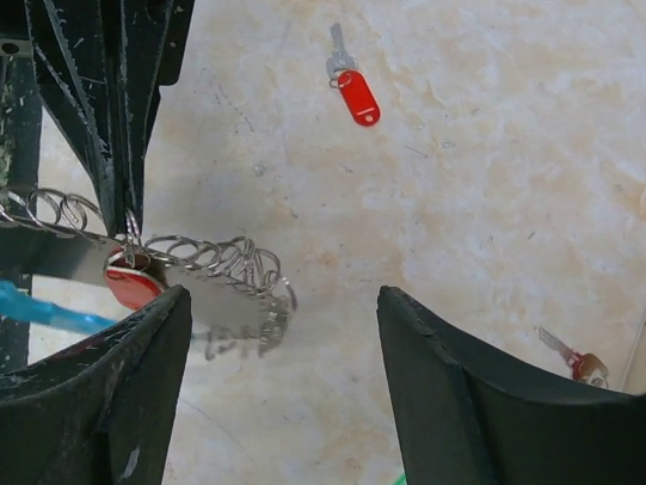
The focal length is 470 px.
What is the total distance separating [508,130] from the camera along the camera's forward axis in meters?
0.369

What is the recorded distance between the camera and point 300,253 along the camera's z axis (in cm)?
33.3

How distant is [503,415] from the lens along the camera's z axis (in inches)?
2.62

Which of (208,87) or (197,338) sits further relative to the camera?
(208,87)

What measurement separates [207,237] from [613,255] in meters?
0.296

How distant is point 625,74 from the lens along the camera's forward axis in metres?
0.390

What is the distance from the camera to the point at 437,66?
379 millimetres

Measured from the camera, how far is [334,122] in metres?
0.360

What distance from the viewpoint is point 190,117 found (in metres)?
0.353

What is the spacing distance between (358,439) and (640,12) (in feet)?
1.378

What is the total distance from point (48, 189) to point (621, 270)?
16.49 inches

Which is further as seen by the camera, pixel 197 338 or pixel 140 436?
pixel 197 338

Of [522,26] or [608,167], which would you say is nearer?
[608,167]

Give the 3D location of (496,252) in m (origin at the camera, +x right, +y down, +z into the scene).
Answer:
(0.125, 0.007, 0.344)

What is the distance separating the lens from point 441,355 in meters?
0.092

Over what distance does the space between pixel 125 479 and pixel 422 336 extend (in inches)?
2.61

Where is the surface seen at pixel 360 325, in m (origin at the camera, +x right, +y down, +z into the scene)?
(0.025, 0.057, 0.324)

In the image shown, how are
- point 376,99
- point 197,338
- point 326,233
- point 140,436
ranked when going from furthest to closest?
point 376,99, point 326,233, point 197,338, point 140,436

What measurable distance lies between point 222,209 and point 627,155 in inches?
12.38

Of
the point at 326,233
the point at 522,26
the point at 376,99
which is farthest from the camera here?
the point at 522,26

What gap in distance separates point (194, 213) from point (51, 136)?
12.6 centimetres

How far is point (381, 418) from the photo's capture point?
311 mm

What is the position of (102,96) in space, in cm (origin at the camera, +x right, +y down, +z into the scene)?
(-7.4, -4.9, 15.1)
